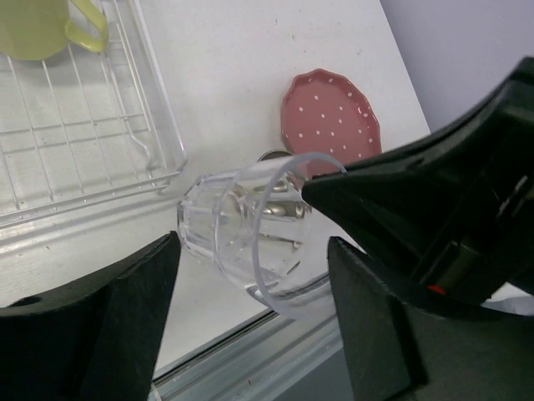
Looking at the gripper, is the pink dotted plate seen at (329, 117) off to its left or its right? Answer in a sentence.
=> To reach the pink dotted plate, the hand has to go right.
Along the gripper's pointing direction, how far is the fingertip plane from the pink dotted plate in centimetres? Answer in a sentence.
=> Only counting the approach direction, the pink dotted plate is forward of the fingertip plane by 36.3 centimeters.
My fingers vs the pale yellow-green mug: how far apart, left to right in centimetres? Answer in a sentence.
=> The left/right gap between the gripper fingers and the pale yellow-green mug measures 19.4 centimeters to the left.
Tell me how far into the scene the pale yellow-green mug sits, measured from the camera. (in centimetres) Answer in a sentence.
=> The estimated depth of the pale yellow-green mug from the camera is 27.9 centimeters.
